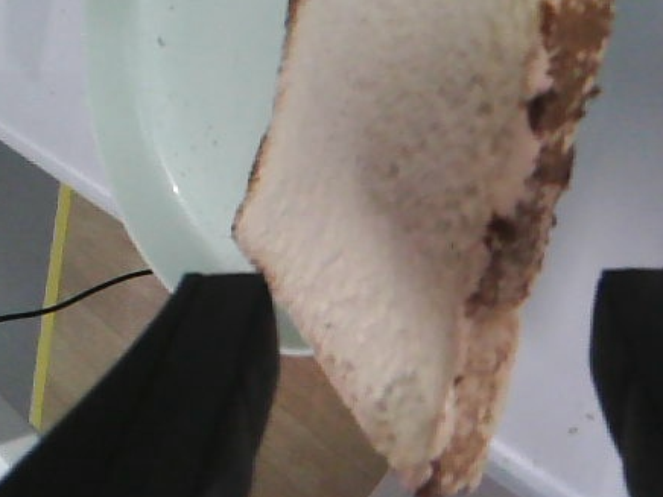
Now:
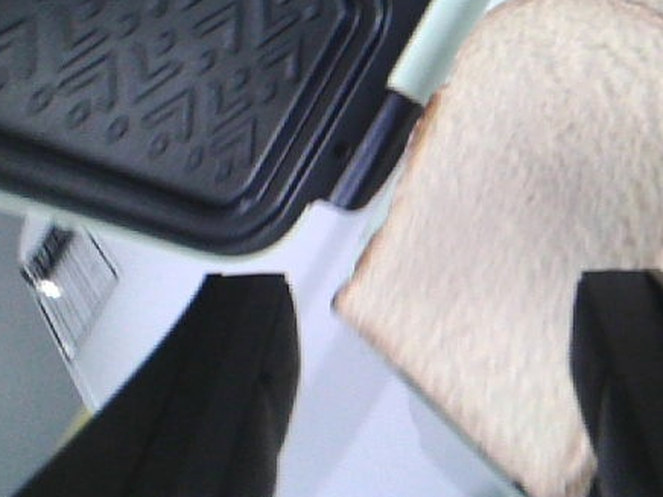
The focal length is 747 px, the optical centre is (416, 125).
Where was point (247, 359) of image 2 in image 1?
on the gripper
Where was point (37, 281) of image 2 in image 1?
out of view
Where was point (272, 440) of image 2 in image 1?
on the gripper
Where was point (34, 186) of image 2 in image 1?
out of view
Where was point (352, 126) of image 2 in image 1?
out of view
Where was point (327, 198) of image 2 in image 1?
out of view
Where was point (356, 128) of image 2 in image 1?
out of view
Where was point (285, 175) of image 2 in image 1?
out of view
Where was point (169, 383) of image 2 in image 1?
on the gripper
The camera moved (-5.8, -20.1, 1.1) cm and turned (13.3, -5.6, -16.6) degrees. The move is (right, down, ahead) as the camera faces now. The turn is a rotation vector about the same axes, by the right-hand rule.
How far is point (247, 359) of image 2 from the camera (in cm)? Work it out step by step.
Same point in image 1: it moves with the camera, so can't triangulate
Depth ≈ 9.2 cm
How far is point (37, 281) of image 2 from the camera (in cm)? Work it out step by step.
Same point in image 1: out of view, so can't triangulate
Depth ≈ 58.5 cm
